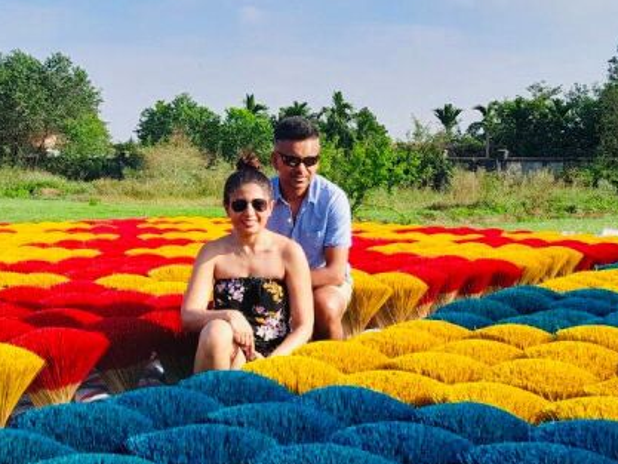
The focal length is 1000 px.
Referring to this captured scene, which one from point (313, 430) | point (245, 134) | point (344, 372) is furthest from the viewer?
point (245, 134)

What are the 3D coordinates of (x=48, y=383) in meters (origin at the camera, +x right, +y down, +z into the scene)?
(-1.10, 0.63, 4.19)

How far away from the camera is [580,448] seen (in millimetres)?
2846

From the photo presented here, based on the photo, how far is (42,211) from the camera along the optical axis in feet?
67.8

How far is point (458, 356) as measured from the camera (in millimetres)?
4031

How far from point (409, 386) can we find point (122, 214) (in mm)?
17091

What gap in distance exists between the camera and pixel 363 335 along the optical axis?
4.63 m

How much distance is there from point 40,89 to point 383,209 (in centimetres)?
2963

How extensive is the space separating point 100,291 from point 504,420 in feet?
10.6

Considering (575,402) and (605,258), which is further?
(605,258)

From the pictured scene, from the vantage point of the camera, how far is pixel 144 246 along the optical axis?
8.78 meters

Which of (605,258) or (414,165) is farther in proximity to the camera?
(414,165)

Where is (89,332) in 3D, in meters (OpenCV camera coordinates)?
(-0.95, 0.44, 4.33)

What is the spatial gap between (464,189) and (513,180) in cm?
233

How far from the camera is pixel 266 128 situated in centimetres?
4502

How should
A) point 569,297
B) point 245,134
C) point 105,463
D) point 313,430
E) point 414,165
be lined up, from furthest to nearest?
point 245,134 → point 414,165 → point 569,297 → point 313,430 → point 105,463

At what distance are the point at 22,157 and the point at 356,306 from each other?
39390 millimetres

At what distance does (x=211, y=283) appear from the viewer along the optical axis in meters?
4.47

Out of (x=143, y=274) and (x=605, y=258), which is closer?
(x=143, y=274)

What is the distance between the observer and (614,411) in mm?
3241

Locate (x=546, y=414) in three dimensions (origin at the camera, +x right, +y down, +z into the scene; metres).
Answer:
(0.77, 0.59, 3.32)

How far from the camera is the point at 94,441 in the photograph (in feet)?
9.77

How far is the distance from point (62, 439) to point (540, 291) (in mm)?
3838
